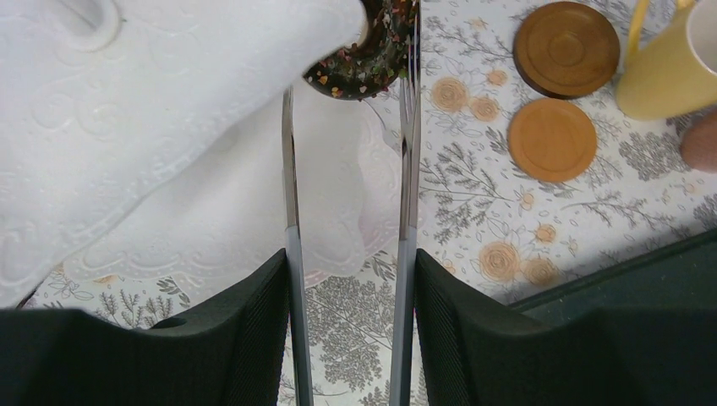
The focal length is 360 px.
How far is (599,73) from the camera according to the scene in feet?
1.244

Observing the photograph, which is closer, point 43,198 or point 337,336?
point 43,198

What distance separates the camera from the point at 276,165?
243mm

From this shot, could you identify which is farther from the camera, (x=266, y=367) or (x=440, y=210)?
(x=440, y=210)

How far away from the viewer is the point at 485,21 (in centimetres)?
40.2

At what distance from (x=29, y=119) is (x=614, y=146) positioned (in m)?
0.455

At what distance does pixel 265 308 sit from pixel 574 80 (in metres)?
0.412

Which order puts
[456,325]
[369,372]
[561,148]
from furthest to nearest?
[561,148], [369,372], [456,325]

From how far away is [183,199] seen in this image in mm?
245

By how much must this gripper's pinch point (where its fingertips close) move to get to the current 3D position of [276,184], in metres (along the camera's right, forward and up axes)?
(-0.054, 0.093, 0.033)

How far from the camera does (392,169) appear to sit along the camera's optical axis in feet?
1.172

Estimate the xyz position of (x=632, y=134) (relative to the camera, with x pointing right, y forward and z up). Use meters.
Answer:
(0.285, 0.377, 0.075)

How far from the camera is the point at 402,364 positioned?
125 mm

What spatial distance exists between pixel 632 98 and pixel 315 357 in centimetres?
40.3

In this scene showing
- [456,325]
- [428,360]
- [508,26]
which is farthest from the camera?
[508,26]

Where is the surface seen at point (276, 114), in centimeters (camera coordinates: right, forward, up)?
(-5.6, 24.3, 6.2)

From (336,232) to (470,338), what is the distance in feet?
0.551

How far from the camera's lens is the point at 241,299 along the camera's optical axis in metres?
0.090

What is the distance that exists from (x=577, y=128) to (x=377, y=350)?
30.3 centimetres

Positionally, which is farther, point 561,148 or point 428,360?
point 561,148

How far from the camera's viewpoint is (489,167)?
14.76 inches

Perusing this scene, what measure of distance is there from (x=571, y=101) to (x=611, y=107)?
43mm

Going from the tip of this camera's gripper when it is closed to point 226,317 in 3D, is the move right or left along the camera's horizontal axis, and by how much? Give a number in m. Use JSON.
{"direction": "left", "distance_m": 0.026}

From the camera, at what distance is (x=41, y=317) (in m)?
0.034

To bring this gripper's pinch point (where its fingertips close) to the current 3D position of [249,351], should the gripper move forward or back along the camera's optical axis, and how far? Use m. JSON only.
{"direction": "back", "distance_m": 0.071}

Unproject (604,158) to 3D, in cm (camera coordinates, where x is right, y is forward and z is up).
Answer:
(25.3, 37.3, 5.0)

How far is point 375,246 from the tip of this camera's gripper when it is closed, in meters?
0.217
